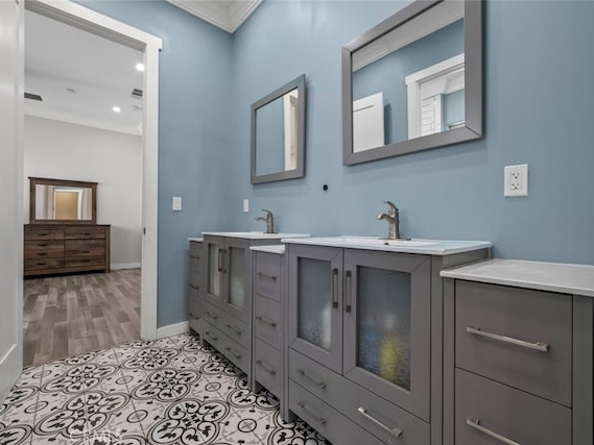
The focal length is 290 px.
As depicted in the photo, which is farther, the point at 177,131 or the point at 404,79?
the point at 177,131

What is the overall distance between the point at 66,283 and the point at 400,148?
16.4ft

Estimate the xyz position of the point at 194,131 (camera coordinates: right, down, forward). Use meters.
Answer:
(-0.94, -0.83, 2.62)

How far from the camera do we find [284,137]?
2179mm

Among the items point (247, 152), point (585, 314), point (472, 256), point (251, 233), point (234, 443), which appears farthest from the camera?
point (247, 152)

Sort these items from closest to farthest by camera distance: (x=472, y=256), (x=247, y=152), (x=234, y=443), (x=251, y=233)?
(x=472, y=256) < (x=234, y=443) < (x=251, y=233) < (x=247, y=152)

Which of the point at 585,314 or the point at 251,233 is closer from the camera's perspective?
the point at 585,314

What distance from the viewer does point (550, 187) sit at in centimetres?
103

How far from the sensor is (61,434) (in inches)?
50.5

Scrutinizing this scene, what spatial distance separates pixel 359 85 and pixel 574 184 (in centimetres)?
110

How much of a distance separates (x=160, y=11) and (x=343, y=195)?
228cm

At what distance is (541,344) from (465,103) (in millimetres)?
977

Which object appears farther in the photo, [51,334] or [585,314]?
[51,334]

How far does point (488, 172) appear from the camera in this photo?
1172 millimetres

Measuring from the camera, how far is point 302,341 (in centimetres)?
131

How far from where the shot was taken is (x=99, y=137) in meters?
5.47

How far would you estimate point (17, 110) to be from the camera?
67.5 inches

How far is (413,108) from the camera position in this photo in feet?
4.63

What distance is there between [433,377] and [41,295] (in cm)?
452

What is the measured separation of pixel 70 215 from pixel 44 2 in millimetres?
4147

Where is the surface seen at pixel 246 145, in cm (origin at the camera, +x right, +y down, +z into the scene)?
(-46, -70, 261)

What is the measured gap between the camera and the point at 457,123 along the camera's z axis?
1.25 metres

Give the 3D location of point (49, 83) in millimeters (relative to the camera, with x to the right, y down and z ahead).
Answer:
(-3437, -1927, 3964)
